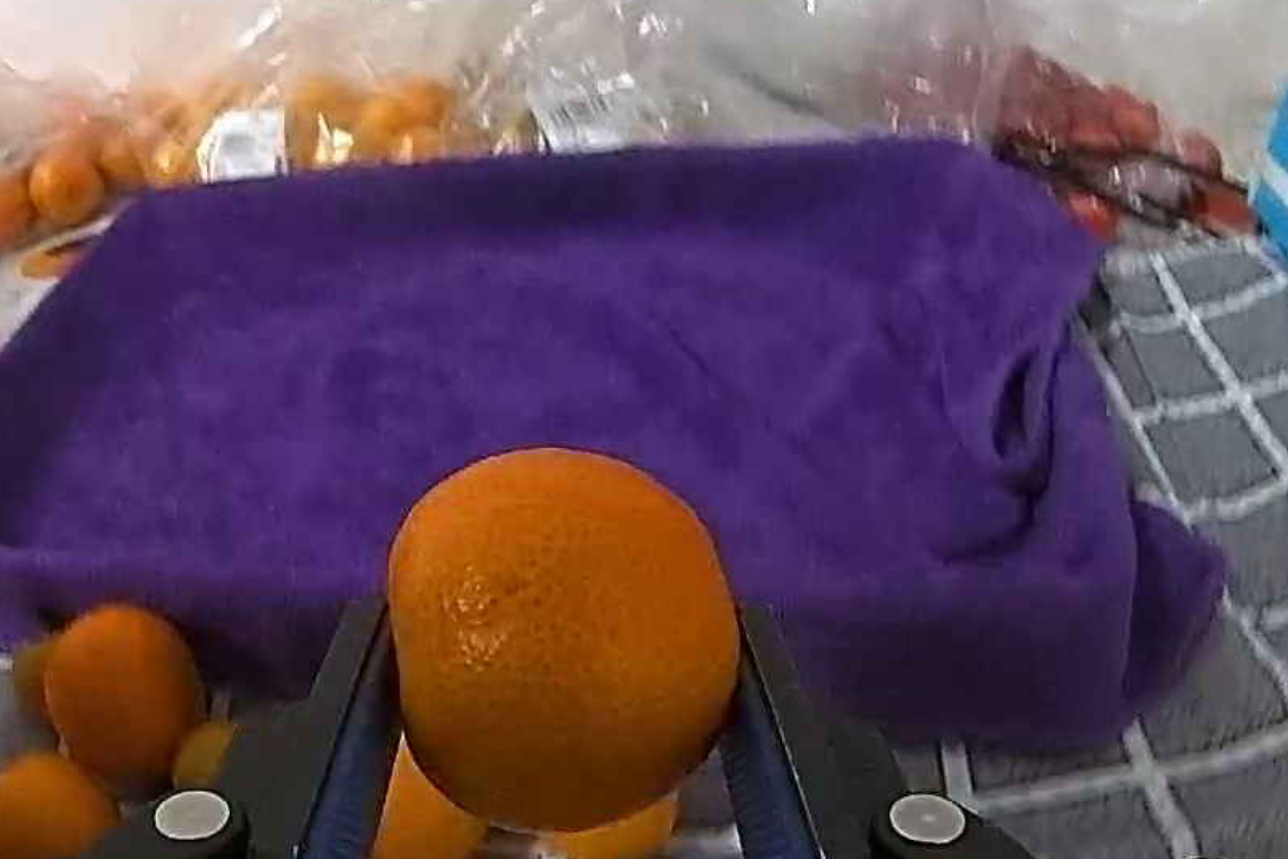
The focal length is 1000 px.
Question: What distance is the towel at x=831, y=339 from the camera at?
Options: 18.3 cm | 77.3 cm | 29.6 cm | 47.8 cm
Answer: 29.6 cm

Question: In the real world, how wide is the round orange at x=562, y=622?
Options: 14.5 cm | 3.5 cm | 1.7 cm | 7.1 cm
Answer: 3.5 cm

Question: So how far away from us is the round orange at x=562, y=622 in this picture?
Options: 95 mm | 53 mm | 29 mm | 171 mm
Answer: 95 mm

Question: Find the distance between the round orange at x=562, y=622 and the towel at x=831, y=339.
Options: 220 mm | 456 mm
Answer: 220 mm

